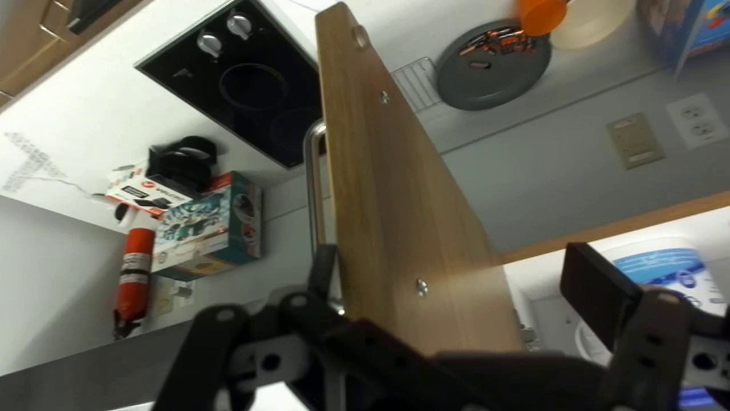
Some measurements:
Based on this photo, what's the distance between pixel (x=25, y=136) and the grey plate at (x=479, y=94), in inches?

40.7 inches

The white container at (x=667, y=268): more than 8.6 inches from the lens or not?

yes

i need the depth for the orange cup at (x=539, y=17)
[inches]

29.0 inches

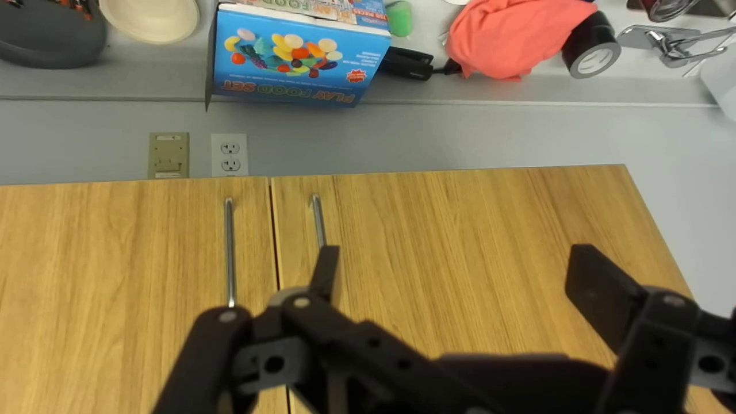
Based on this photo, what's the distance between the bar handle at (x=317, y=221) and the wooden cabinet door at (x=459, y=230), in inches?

5.8 inches

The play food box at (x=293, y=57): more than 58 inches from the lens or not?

no

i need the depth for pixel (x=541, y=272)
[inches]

17.3 inches

